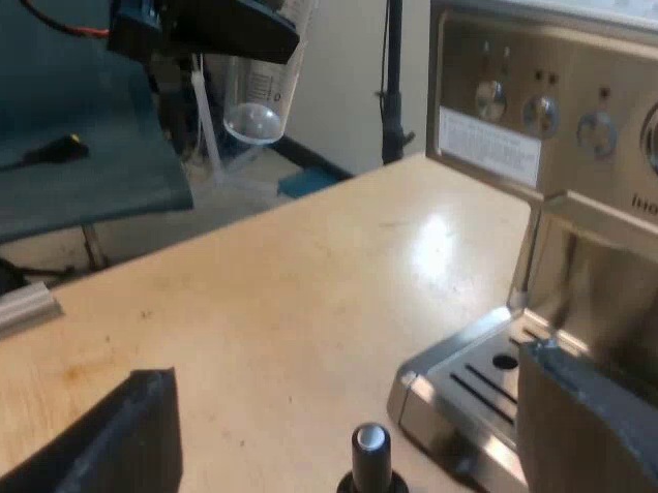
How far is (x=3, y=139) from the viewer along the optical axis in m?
1.423

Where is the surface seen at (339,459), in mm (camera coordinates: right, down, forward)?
(8, 158, 467)

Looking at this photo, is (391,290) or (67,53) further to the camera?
(67,53)

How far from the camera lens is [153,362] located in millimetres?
567

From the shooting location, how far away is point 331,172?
2.336 metres

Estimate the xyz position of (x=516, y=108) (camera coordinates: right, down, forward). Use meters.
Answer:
(0.091, -0.067, 0.307)

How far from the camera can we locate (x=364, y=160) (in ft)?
7.129

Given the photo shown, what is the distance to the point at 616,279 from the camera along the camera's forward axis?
1.407ft

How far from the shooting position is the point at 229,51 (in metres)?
0.339

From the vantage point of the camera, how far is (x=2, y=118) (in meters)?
1.402

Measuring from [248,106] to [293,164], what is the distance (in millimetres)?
2134

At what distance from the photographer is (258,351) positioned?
0.571 metres

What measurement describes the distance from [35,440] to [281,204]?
1780mm

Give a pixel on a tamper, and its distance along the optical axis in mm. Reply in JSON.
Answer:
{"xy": [372, 453], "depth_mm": 387}

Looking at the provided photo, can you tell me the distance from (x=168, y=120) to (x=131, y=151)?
17.0 centimetres

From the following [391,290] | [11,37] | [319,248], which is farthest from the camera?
[11,37]

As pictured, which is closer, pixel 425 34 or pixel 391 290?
pixel 391 290

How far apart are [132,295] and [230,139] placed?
206.7 cm
